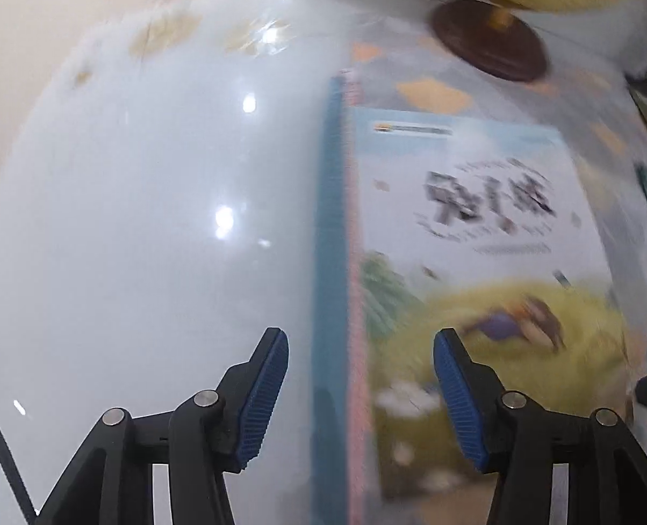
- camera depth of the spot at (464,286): 0.164 metres.
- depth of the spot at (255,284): 0.181 metres.
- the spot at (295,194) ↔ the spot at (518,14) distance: 0.388 metres.
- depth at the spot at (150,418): 0.076 metres.
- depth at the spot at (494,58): 0.234 metres.
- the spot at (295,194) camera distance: 0.200 metres.
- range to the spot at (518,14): 0.278 metres.
